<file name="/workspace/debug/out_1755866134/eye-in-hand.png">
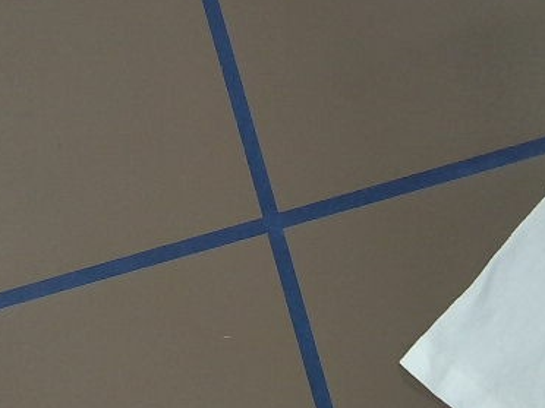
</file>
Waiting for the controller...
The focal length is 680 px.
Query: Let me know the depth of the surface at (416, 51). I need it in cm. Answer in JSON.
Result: {"estimate_cm": 43.1}
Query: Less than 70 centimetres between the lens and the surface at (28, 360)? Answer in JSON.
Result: {"estimate": true}
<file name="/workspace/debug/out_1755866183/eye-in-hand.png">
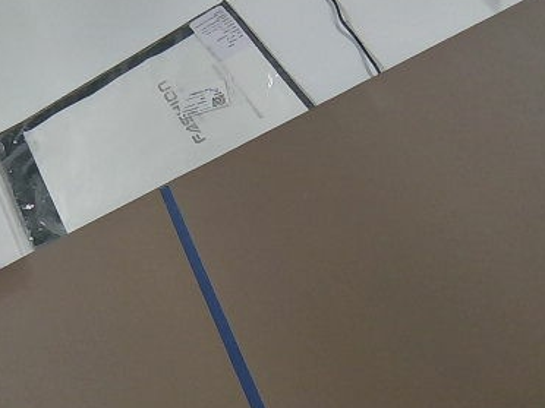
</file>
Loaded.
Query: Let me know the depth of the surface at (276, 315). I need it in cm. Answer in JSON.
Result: {"estimate_cm": 54.5}
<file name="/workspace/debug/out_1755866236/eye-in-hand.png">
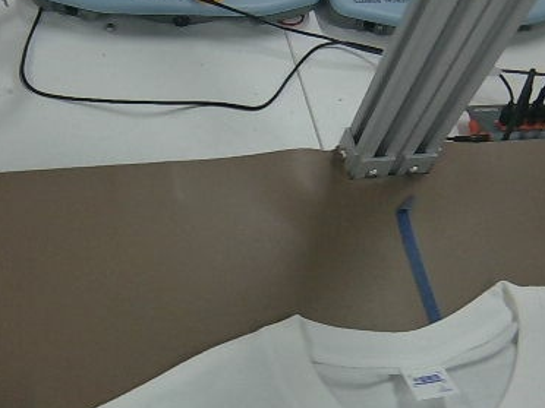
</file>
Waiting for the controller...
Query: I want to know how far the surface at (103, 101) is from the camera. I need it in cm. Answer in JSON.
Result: {"estimate_cm": 64.1}
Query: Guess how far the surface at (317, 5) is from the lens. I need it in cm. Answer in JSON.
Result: {"estimate_cm": 77.0}
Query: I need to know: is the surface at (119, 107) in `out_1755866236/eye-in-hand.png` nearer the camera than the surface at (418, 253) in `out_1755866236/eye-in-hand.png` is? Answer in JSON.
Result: {"estimate": false}
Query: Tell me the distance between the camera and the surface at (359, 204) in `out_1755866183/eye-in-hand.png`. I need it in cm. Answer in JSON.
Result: {"estimate_cm": 58.2}
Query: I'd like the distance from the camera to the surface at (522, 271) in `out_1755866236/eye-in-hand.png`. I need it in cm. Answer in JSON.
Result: {"estimate_cm": 49.1}
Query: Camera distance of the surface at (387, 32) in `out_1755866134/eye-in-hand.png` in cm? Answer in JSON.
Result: {"estimate_cm": 43.3}
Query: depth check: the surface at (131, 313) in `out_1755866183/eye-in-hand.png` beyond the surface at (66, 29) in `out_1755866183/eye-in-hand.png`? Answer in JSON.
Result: {"estimate": false}
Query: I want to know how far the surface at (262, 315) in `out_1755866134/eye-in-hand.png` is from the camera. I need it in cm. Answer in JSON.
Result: {"estimate_cm": 41.1}
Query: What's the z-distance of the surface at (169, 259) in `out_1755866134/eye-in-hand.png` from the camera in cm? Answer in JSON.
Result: {"estimate_cm": 41.9}
